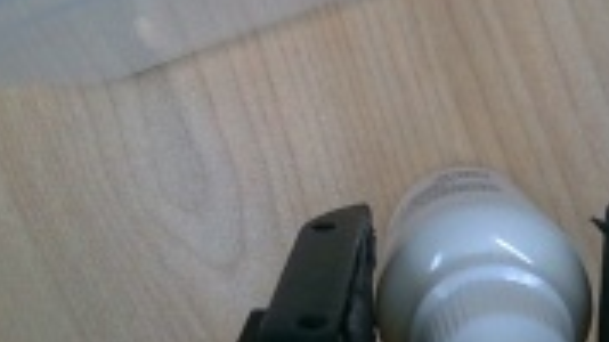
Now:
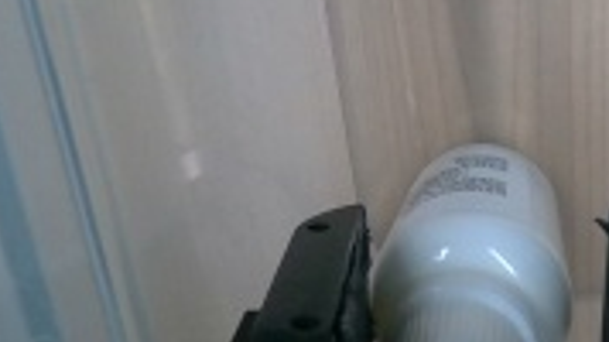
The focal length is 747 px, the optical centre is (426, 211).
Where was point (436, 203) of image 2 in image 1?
moved
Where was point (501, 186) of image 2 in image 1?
moved
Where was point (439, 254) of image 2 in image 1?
moved
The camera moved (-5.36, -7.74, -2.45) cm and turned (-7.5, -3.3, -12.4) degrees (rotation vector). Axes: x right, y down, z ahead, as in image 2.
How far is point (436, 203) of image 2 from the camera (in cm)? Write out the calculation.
Match in image 1: it moved, so can't triangulate
Estimated depth ≈ 9.6 cm
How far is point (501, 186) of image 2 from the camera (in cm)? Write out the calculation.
Match in image 1: it moved, so can't triangulate
Estimated depth ≈ 10.3 cm
